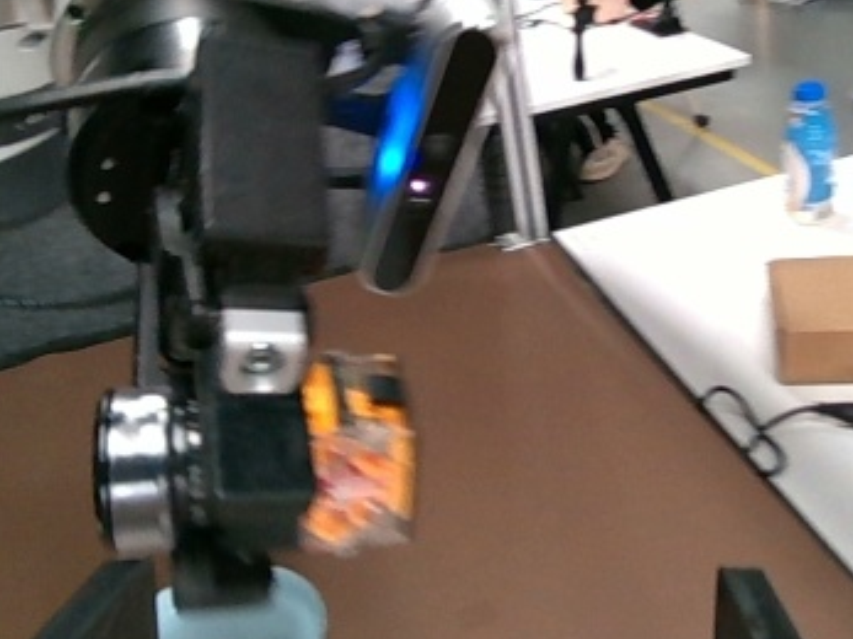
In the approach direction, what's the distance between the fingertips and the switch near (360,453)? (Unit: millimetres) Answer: 98 millimetres.
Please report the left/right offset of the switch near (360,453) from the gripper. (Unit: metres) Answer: 0.030 metres left.
